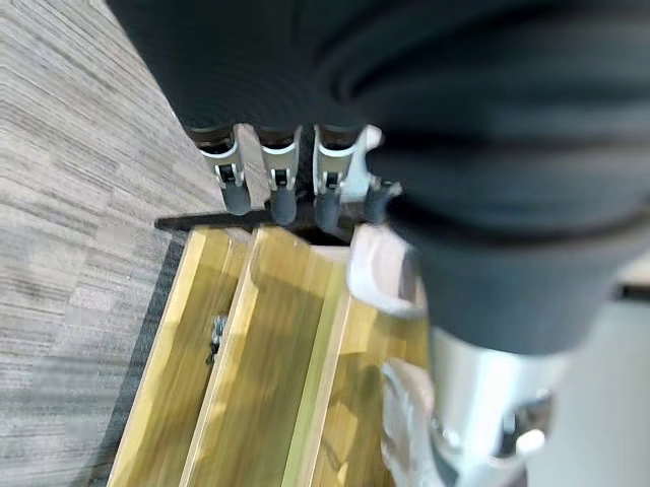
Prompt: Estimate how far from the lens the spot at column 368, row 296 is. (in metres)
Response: Approximately 0.345 m.

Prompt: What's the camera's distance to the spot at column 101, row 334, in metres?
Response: That's 0.519 m.

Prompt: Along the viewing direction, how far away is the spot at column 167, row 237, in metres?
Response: I'd estimate 0.592 m.

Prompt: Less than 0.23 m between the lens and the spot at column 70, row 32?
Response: No

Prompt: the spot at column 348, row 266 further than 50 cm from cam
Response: No

